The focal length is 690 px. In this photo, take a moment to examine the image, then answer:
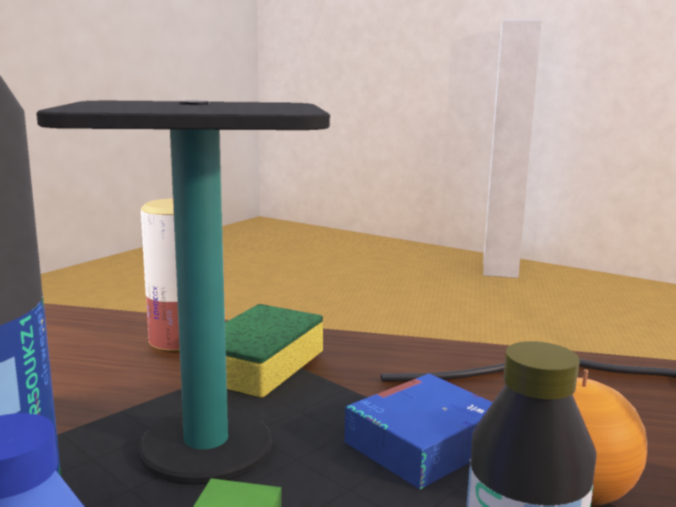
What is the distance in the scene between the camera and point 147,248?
1.990ft

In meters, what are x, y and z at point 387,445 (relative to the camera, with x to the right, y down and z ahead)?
(0.032, 0.124, 0.443)

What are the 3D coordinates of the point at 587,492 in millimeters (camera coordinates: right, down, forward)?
(104, 100, 288)

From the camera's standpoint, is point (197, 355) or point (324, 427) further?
point (324, 427)

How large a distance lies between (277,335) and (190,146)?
21.8 cm

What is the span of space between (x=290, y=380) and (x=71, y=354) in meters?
0.207

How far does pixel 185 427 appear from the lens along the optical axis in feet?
1.490

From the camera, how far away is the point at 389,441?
441mm

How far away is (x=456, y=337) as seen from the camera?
2812mm

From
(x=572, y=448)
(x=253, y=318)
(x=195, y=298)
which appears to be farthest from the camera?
(x=253, y=318)

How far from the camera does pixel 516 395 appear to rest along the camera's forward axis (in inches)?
11.36

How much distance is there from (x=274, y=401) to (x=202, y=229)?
180 mm

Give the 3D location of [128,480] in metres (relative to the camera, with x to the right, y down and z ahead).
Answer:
(-0.131, 0.142, 0.431)

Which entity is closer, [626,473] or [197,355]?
[626,473]

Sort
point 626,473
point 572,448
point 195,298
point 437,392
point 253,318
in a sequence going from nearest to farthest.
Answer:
point 572,448 < point 626,473 < point 195,298 < point 437,392 < point 253,318

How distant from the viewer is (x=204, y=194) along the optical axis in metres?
0.410

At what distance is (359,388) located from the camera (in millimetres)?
566

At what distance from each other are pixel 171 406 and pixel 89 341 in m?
0.168

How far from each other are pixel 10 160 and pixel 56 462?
11.2 centimetres

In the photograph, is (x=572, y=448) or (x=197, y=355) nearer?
(x=572, y=448)

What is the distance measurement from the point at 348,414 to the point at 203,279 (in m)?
0.138

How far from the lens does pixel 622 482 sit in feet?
1.263

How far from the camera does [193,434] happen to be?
45.1 centimetres
